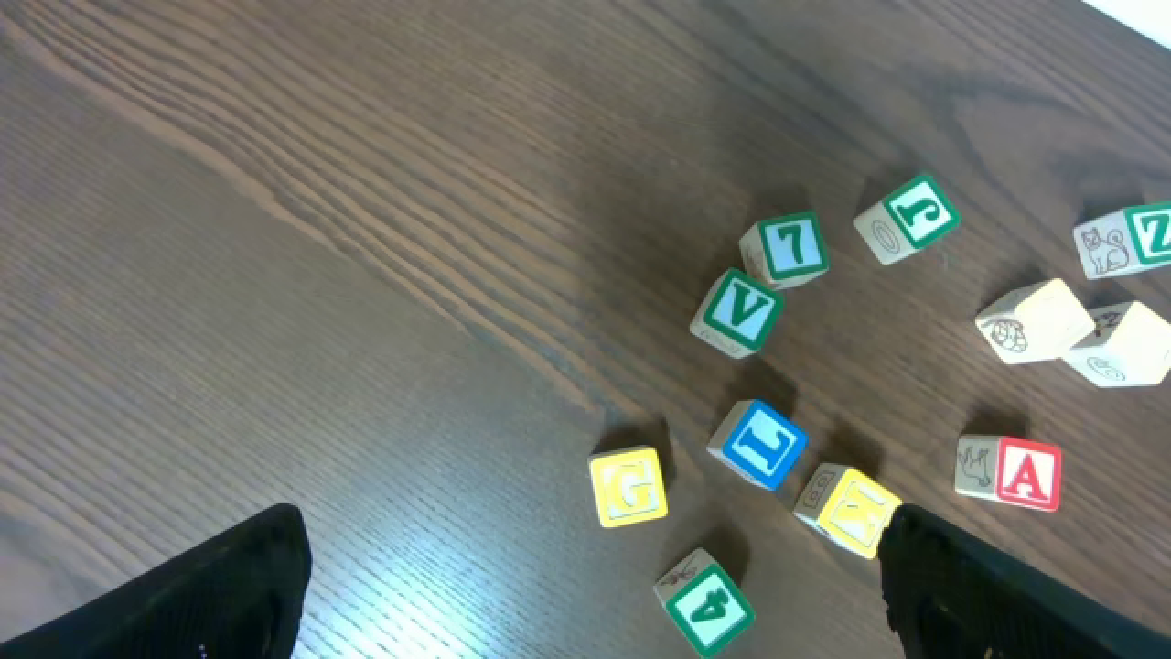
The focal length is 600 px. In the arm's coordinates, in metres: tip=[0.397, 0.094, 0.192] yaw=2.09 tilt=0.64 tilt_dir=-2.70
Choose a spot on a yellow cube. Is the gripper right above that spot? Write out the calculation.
Yellow cube: pixel (624, 469)
Going straight down, the gripper lands at: (562, 470)
Error right in the image ~ 0.027 m
Error up in the image ~ 0.003 m
Image right, in the arm's axes = (cos(yaw), sin(yaw)) = (cos(2.09), sin(2.09)) = (-0.496, 0.868)
Image up, in the arm's axes = (-sin(yaw), cos(yaw)) = (-0.868, -0.496)
Move = error right * image right + error up * image up = 0.027 * (-0.496, 0.868) + 0.003 * (-0.868, -0.496) = (-0.016, 0.022) m
Goal = tip + move = (0.397, 0.094) + (-0.016, 0.022) = (0.381, 0.116) m
Distance to move = sqrt((-0.016)**2 + 0.022**2) = 0.027 m
Lined up (within 0.02 m)? 0.027 >= 0.02, so no
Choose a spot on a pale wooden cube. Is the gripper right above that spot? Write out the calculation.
Pale wooden cube: pixel (1034, 323)
Going straight down, the gripper lands at: (562, 470)
Error right in the image ~ 0.222 m
Error up in the image ~ 0.071 m
Image right, in the arm's axes = (cos(yaw), sin(yaw)) = (cos(2.09), sin(2.09)) = (-0.496, 0.868)
Image up, in the arm's axes = (-sin(yaw), cos(yaw)) = (-0.868, -0.496)
Move = error right * image right + error up * image up = 0.222 * (-0.496, 0.868) + 0.071 * (-0.868, -0.496) = (-0.172, 0.157) m
Goal = tip + move = (0.397, 0.094) + (-0.172, 0.157) = (0.225, 0.251) m
Distance to move = sqrt((-0.172)**2 + 0.157**2) = 0.233 m
Lined up (within 0.02 m)? 0.233 >= 0.02, so no
